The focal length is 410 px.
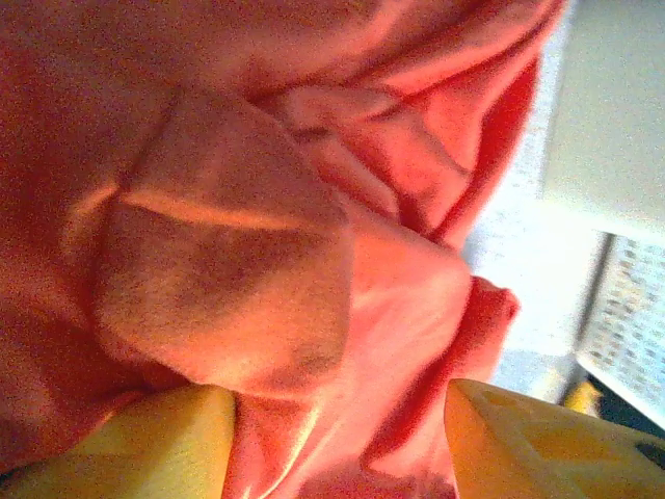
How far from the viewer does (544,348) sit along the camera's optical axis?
1.120 feet

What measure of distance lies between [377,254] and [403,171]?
0.030m

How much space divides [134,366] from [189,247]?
0.080ft

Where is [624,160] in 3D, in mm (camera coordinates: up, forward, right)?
(41, 186, 136)

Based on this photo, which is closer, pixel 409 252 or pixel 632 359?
pixel 409 252

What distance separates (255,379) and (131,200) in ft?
0.141

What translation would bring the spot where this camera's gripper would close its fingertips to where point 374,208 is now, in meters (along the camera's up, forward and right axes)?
(0.046, 0.023, 0.011)

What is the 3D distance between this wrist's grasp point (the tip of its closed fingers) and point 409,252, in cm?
4.7

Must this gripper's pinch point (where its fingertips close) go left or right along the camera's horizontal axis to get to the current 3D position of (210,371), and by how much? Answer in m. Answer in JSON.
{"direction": "left", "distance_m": 0.025}

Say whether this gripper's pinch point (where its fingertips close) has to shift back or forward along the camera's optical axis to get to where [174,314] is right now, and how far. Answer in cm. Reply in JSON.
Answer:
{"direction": "back", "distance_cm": 1.9}

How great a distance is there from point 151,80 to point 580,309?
43.6cm

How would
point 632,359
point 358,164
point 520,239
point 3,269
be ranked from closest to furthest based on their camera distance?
point 3,269
point 358,164
point 520,239
point 632,359

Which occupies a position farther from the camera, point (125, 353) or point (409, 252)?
point (409, 252)

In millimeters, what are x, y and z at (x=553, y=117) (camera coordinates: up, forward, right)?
(65, 199, 110)

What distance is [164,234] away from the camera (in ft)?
0.242

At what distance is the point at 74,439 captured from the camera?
6.3cm

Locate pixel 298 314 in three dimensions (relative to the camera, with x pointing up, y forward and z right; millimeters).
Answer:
(-14, 85, -7)

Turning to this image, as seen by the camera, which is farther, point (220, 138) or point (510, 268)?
point (510, 268)

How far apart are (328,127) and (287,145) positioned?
0.073 ft

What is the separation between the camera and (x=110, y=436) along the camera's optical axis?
0.218 feet

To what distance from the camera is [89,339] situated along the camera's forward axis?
71 millimetres

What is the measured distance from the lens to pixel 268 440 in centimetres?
9.4

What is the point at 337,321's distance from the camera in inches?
3.47

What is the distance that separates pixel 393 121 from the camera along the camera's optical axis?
11.5 centimetres

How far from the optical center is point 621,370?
0.396 metres

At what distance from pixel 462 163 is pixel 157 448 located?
12.2cm

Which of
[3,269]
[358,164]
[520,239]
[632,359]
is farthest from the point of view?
[632,359]
